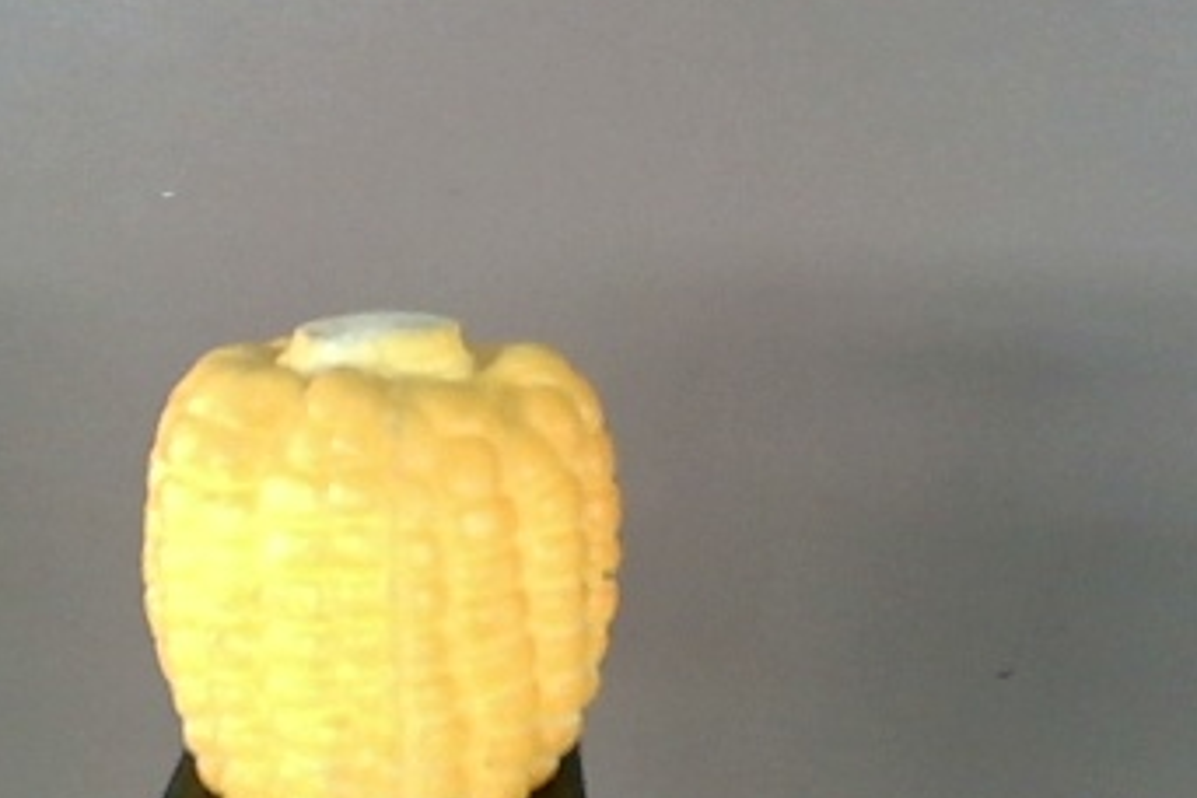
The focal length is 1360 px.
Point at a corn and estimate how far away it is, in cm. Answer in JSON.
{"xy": [379, 551], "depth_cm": 12.0}
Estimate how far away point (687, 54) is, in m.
0.37
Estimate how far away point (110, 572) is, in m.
0.40
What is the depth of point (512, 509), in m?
0.13
